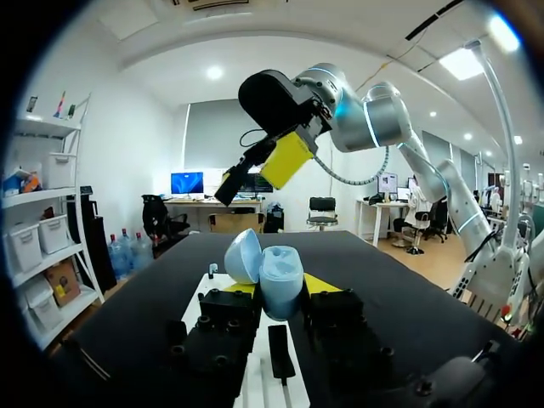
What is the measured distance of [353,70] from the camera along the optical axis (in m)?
1.72

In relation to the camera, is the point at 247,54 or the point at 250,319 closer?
the point at 250,319

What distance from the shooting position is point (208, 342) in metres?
0.05

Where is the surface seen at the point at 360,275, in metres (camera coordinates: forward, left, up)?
(0.355, -0.181, -0.154)

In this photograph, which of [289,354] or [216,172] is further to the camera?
[216,172]

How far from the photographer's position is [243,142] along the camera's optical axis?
274.9 cm

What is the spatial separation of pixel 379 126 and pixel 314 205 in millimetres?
1905

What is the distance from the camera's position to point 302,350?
6.61 inches

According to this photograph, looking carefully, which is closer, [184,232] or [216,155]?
[184,232]

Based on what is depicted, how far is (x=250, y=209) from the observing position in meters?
2.19

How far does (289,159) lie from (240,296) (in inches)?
3.74

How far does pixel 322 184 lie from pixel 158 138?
112.45 inches

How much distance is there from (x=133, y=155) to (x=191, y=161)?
1076mm

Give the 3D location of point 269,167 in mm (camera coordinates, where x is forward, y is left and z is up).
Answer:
(123, 7, 28)

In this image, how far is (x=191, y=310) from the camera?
0.737 feet

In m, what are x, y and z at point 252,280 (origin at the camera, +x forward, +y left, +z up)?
(0.099, 0.016, -0.043)

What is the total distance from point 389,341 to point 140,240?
2044 millimetres

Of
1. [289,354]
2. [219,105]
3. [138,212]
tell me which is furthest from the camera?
[219,105]

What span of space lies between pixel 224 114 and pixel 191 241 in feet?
9.14

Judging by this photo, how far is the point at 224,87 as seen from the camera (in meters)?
2.24

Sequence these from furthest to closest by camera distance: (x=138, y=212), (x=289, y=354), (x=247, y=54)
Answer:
(x=138, y=212)
(x=247, y=54)
(x=289, y=354)

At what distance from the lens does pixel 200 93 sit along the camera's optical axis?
7.455ft

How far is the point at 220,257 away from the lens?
1.518 feet
